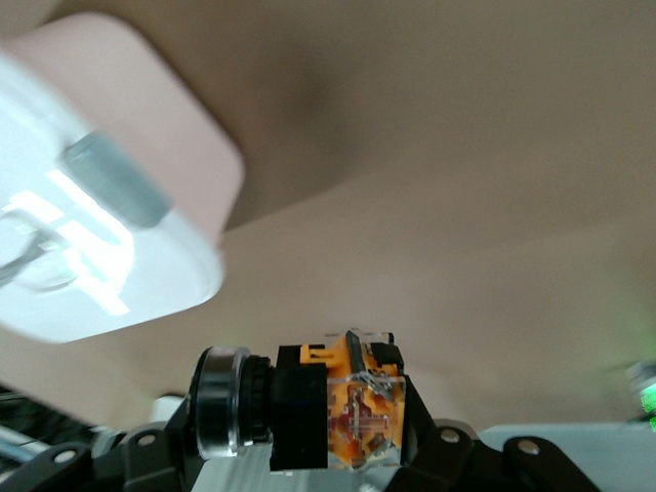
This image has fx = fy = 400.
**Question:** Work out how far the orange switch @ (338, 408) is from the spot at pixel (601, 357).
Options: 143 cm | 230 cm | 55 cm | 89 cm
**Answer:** 55 cm

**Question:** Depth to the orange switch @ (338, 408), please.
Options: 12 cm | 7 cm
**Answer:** 12 cm

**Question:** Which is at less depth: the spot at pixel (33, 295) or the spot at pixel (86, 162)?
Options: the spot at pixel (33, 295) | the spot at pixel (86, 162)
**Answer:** the spot at pixel (86, 162)

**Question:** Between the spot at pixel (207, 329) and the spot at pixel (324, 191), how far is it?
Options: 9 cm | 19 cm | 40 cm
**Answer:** 40 cm

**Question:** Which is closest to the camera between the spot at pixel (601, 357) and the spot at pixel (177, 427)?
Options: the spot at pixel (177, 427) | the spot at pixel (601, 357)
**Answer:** the spot at pixel (177, 427)

